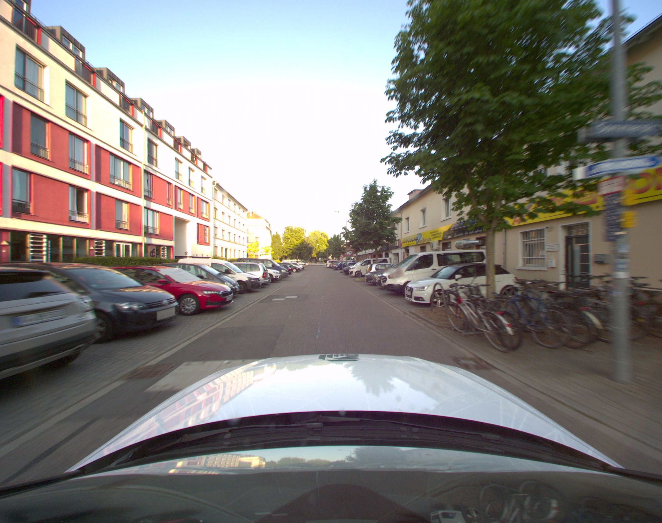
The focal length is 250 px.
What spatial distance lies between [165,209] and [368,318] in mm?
28382

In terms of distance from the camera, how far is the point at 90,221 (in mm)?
17966

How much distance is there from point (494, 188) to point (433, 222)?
15948mm

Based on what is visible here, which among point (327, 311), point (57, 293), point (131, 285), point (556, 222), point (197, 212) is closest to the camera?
point (57, 293)

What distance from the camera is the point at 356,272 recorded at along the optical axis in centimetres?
2624

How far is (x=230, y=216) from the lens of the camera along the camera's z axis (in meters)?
46.9

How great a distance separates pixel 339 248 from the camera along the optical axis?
5840cm

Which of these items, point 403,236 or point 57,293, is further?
point 403,236

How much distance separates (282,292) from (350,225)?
2303cm

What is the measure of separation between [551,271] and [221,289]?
509 inches

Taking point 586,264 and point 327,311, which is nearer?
point 327,311

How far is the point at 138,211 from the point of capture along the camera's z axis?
74.4 ft

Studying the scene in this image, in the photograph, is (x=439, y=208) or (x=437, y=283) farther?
(x=439, y=208)

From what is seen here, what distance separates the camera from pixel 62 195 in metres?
16.1

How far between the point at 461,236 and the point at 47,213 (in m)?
26.4

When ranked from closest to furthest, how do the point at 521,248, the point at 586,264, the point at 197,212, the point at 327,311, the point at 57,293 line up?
the point at 57,293 → the point at 327,311 → the point at 586,264 → the point at 521,248 → the point at 197,212

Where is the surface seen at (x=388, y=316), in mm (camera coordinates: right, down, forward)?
(1586, 1657, 7405)

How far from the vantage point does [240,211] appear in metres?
54.1

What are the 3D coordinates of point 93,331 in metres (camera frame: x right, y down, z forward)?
(-3.61, 1.05, 3.69)

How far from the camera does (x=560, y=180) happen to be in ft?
19.8

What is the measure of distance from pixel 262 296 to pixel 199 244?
26672mm

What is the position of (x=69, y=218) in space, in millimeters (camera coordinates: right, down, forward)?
(-17788, -2747, 16533)

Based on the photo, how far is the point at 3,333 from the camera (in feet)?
8.97
